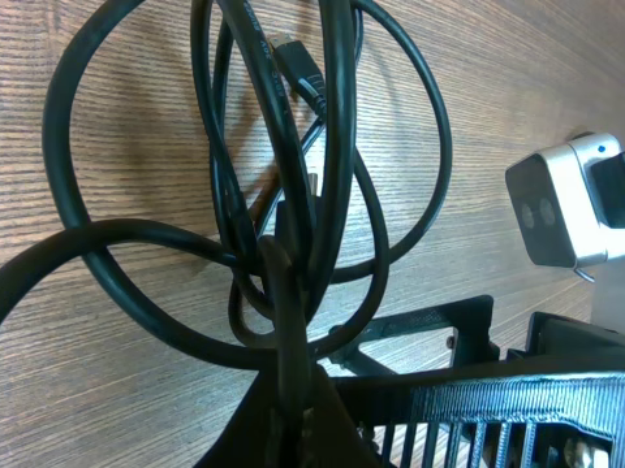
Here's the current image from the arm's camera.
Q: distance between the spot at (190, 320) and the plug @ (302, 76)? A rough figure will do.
120 millimetres

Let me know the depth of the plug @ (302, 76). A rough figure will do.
190 millimetres

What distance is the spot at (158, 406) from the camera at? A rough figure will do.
181 millimetres

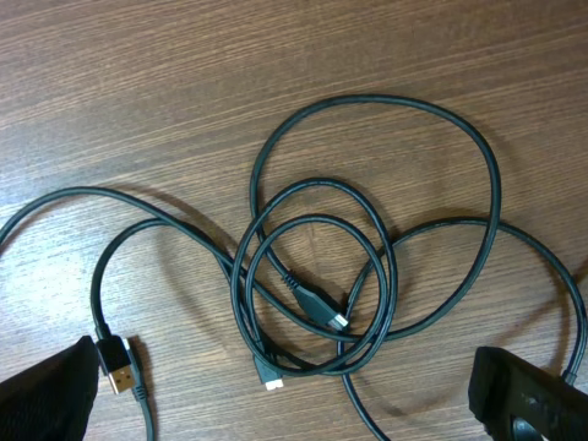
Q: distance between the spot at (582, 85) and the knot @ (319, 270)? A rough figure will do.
216 millimetres

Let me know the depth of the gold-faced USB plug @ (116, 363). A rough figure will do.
271 millimetres

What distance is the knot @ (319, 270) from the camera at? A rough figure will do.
276 millimetres

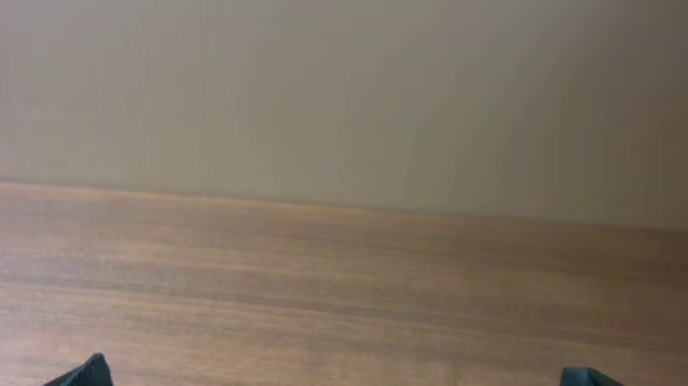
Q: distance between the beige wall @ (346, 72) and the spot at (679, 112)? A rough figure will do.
400 millimetres

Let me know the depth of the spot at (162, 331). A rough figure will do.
383 millimetres

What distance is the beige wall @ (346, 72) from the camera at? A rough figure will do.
573 millimetres

